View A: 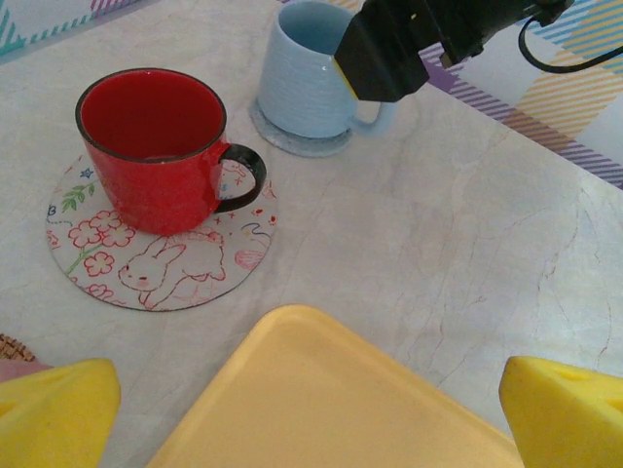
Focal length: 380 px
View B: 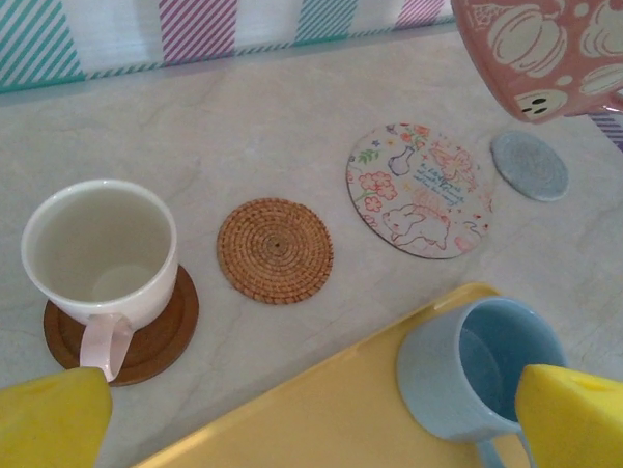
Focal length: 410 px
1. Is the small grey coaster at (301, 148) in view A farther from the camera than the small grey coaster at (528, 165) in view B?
no
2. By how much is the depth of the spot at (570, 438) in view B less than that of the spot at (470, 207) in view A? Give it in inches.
11.8 inches
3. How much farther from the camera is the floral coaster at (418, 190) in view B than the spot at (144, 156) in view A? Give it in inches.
5.7 inches
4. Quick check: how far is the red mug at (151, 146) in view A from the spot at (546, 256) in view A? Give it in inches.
~14.5 inches
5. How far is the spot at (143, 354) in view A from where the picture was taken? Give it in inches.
~9.5 inches
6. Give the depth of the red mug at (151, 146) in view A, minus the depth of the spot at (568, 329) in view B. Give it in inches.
-4.2 inches
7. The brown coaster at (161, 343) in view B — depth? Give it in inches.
~12.1 inches
